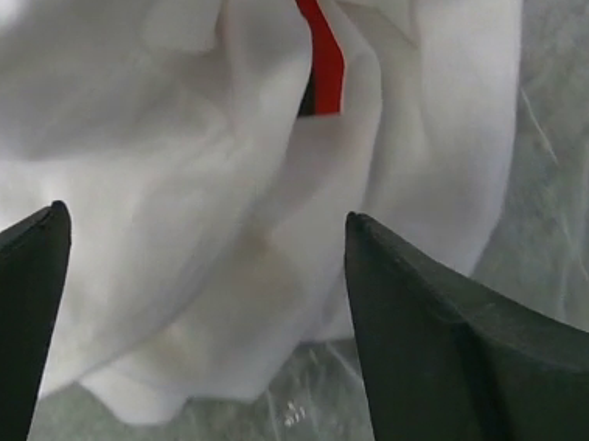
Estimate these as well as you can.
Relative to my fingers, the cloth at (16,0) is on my left.
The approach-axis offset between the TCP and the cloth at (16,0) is 13 mm.
